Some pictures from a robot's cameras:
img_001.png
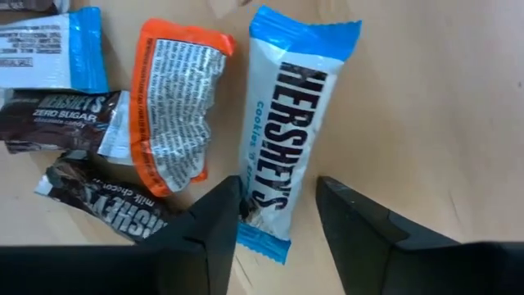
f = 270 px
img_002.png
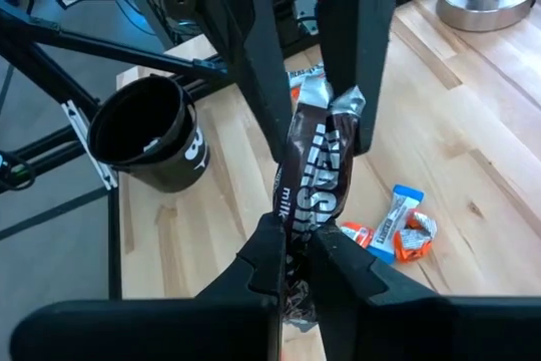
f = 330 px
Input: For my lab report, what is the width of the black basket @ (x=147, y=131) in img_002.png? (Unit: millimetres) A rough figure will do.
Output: 164
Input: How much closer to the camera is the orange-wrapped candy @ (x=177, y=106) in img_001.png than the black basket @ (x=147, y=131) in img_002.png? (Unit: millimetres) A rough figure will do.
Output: 418
